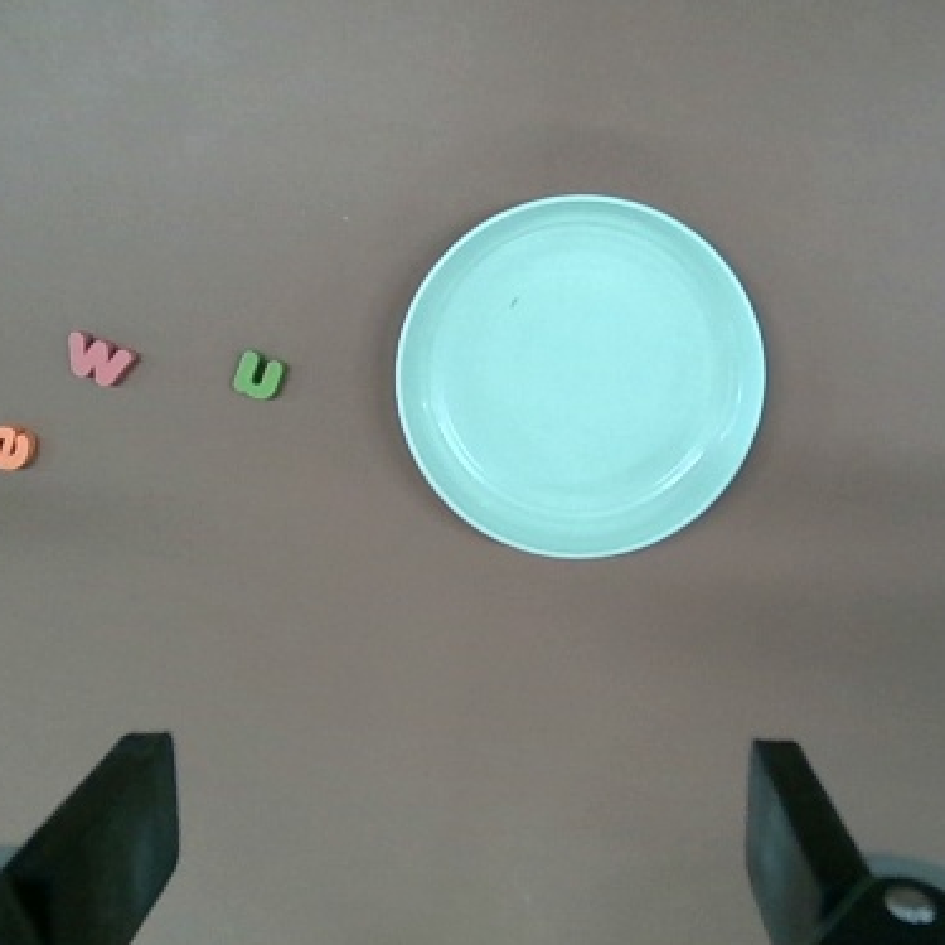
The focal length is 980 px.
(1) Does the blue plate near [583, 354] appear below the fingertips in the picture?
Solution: No.
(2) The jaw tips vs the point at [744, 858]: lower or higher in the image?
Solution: In the image, the jaw tips appear higher than the point at [744, 858].
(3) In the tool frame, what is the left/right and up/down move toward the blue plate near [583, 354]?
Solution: It's 4.1 cm to the right and 4.5 cm up in the gripper's frame.
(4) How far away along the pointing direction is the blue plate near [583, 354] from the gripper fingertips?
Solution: Something like 38.8 cm.
